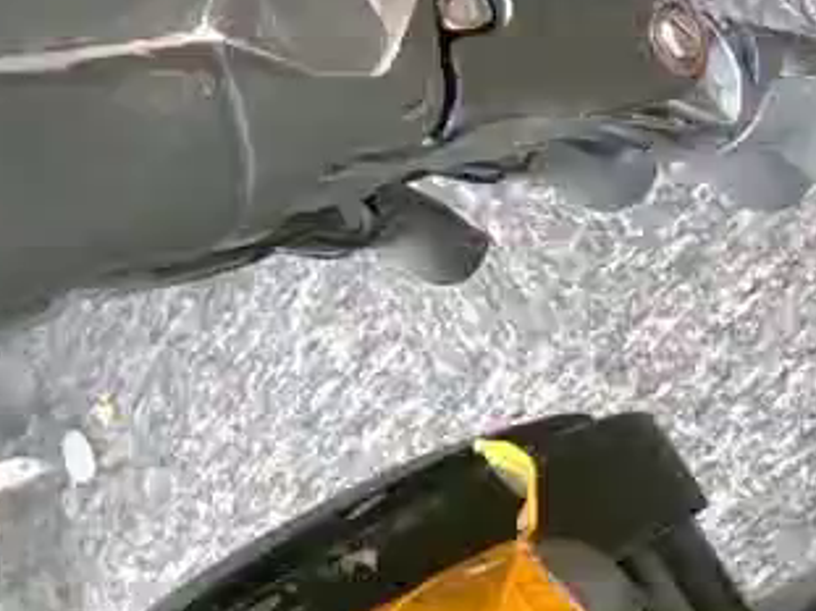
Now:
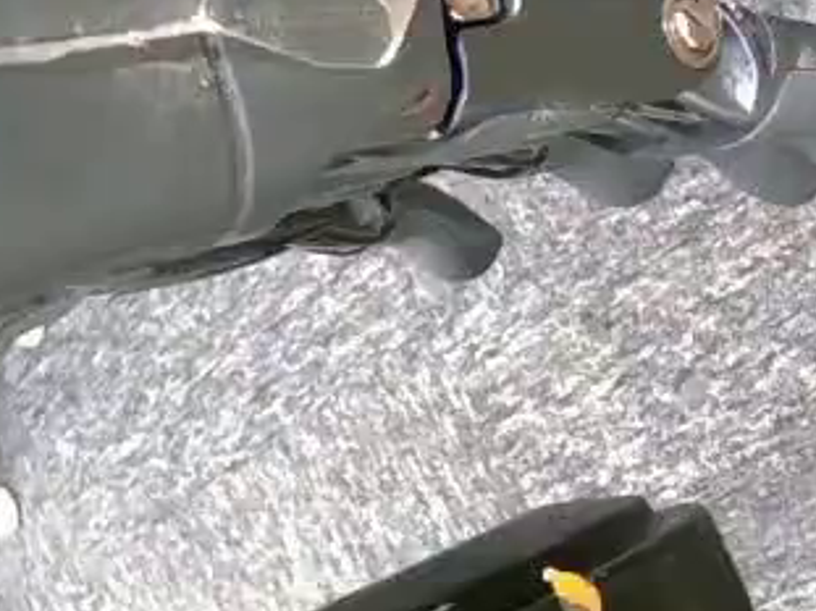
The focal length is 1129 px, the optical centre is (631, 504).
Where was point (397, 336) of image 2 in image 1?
[424, 414]
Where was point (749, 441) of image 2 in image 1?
[777, 460]
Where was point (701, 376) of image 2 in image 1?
[721, 404]
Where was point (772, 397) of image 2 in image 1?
[793, 412]
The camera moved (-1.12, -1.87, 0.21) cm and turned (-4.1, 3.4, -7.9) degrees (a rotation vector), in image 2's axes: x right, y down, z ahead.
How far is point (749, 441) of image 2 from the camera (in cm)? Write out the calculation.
Match in image 1: (777, 460)
Lens distortion: small
Without the rotation = (777, 460) rotated by (4.1, -3.4, 7.9) degrees = (720, 395)
Shift in y = 395 − 441 = -46 px
Pixels from centre = 395 − 504 = -109 px
Depth = (focal length × move down − pixels from centre × move ahead) ÷ shift = (1129 × (-1.87) − (-109) × 0.21) ÷ (-46) = (-2111.23 − (-22.89)) ÷ (-46) = -2088.34 ÷ (-46) = 45.4 cm
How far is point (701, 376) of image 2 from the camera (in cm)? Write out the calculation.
Match in image 1: (721, 404)
Lens distortion: small
Without the rotation = (721, 404) rotated by (4.1, -3.4, 7.9) degrees = (673, 331)
Shift in y = 331 − 376 = -45 px
Pixels from centre = 331 − 504 = -173 px
Depth = (focal length × move down − pixels from centre × move ahead) ÷ shift = (1129 × (-1.87) − (-173) × 0.21) ÷ (-45) = (-2111.23 − (-36.33)) ÷ (-45) = -2074.9 ÷ (-45) = 46.1 cm
